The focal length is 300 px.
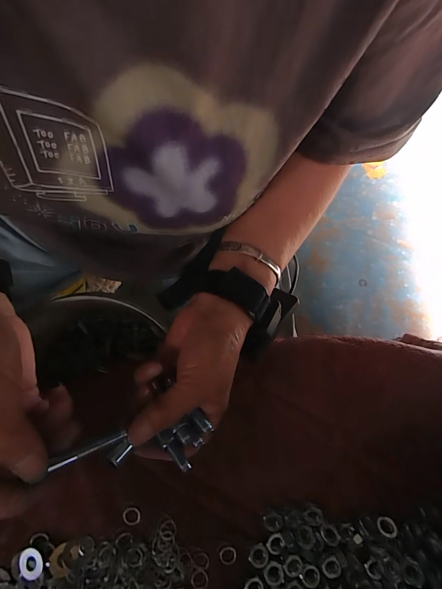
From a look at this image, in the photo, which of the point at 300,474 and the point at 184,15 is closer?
the point at 184,15

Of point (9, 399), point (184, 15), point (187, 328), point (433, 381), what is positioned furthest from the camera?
point (433, 381)

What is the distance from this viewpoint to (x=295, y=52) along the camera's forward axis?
0.15 metres

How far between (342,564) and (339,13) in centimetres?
37.5

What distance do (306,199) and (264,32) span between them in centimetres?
12.7

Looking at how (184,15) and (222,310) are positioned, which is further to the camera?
(222,310)

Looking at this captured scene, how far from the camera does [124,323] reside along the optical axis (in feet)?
1.77

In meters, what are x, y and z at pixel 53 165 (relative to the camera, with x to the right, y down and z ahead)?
(-0.103, -0.080, 0.185)

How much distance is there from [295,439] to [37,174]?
11.07 inches

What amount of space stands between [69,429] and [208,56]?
0.759ft

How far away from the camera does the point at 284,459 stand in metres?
0.26

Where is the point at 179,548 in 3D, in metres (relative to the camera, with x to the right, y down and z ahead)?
(-0.034, 0.208, 0.245)

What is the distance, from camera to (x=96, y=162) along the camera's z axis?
0.19m

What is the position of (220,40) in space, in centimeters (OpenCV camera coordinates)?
(0.0, -12.0, 14.2)

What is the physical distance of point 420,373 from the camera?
0.28 m

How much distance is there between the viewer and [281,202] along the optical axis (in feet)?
0.81

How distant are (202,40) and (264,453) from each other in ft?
0.94

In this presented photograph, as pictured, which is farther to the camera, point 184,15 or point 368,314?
point 368,314

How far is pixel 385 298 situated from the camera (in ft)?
2.68

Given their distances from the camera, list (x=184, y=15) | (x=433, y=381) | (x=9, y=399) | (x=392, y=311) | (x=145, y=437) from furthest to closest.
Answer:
(x=392, y=311)
(x=433, y=381)
(x=145, y=437)
(x=9, y=399)
(x=184, y=15)

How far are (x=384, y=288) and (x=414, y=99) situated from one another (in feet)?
2.29

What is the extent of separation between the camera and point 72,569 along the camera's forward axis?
239 millimetres

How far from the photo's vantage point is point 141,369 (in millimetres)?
233
